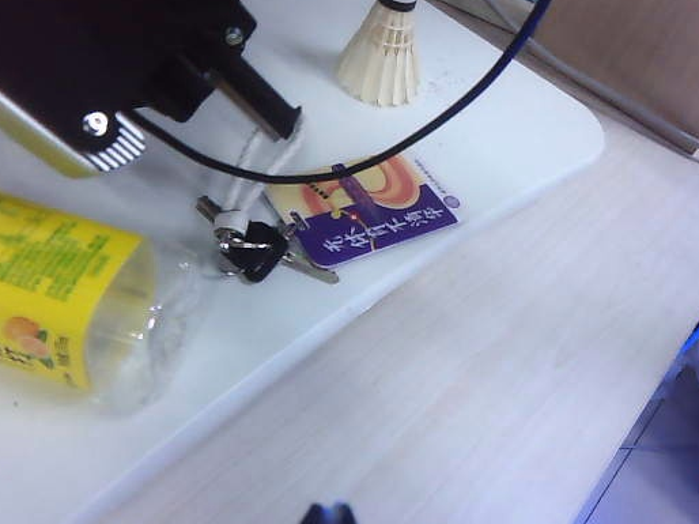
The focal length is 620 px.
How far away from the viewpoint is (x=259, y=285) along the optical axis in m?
0.311

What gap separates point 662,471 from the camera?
3.930 ft

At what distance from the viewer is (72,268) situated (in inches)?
8.99

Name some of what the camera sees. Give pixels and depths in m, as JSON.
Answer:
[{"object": "purple card", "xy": [370, 211], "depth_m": 0.357}]

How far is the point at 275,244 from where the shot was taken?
30.8 cm

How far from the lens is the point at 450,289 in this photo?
0.411 meters

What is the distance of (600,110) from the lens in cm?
60.0

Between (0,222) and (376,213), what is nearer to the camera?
(0,222)

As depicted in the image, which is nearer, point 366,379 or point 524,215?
point 366,379

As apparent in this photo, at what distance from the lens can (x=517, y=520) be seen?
1.034 feet

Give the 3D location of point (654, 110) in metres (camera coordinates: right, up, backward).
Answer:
(0.298, 0.148, -0.590)

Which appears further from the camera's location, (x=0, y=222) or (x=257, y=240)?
(x=257, y=240)

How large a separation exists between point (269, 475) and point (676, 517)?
1130 millimetres

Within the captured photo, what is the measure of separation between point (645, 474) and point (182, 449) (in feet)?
3.883

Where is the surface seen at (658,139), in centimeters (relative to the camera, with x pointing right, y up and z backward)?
(30.2, 12.0, -58.7)

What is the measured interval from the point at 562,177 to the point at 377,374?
0.644ft

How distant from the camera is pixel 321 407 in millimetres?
337

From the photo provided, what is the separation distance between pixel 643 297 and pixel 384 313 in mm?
205
